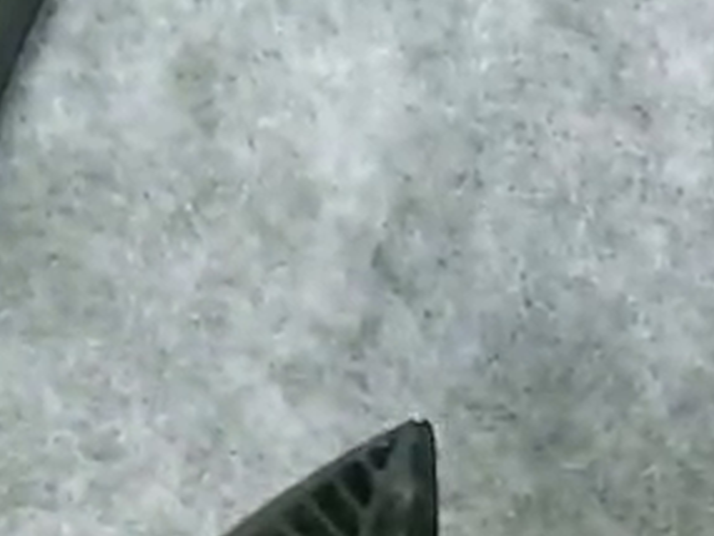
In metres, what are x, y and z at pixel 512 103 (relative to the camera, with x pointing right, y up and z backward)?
(0.022, 0.023, -0.159)

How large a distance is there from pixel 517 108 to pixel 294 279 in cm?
3.9

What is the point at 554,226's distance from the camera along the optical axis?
157mm

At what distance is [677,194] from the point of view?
0.157 metres

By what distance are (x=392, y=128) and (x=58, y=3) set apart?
0.048 meters

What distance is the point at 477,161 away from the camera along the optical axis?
6.23 inches

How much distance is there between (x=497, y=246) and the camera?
0.157 m

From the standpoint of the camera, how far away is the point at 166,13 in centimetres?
16.2

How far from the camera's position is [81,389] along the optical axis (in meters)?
0.155

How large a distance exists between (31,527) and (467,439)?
0.188 feet

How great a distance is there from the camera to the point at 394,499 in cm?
11.5

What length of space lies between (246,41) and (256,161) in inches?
0.67

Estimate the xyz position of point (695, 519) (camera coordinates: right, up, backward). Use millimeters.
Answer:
(46, -35, -151)

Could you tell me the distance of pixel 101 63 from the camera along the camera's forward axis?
0.527ft

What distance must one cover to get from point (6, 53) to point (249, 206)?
38 mm

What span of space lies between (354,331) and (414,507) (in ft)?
0.144

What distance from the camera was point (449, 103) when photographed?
0.159 m

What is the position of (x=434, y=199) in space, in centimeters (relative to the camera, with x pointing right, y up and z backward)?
(1.1, 1.0, -15.8)
